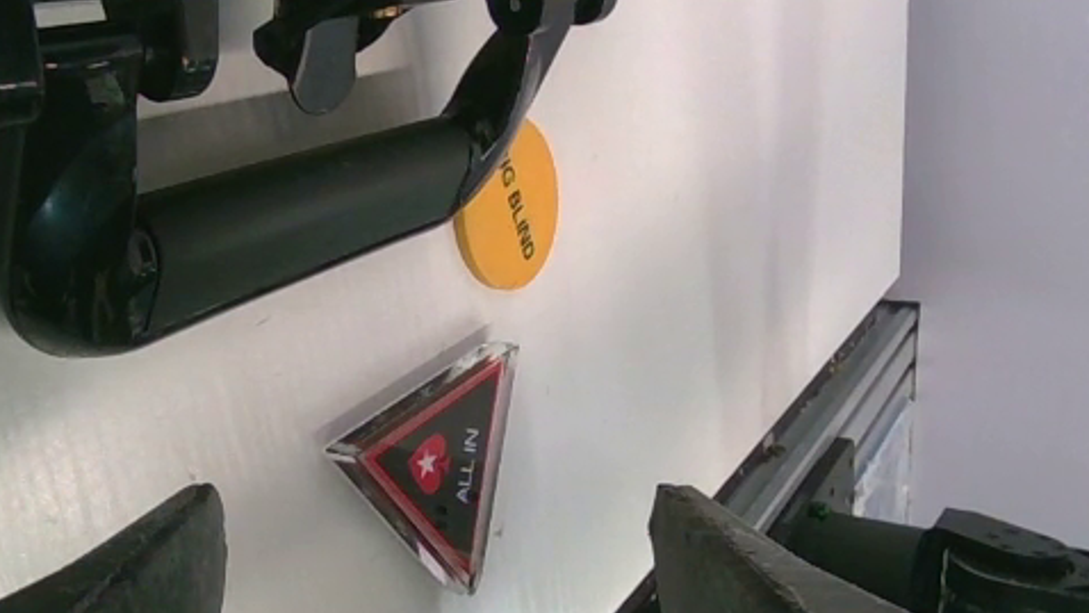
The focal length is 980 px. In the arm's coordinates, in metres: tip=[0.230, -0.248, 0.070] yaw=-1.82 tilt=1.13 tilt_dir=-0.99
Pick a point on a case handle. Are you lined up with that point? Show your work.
Case handle: at (276, 226)
Spot straight below the gripper: (163, 453)
Gap right in the picture ≈ 0.011 m
Gap up in the picture ≈ 0.042 m
Picture right, in the arm's axes = (cos(yaw), sin(yaw)) = (cos(-1.82), sin(-1.82)) = (-0.247, -0.969)
Picture up, in the arm's axes = (-sin(yaw), cos(yaw)) = (0.969, -0.247)
Move = gap right × picture right + gap up × picture up = 0.011 × (-0.247, -0.969) + 0.042 × (0.969, -0.247) = (0.038, -0.021) m
Target = tip + move = (0.230, -0.248) + (0.038, -0.021) = (0.268, -0.269) m
Distance to move = √(0.038² + (-0.021)²) = 0.043 m
Lined up (within 0.02 m)? 0.043 ≥ 0.02, so no
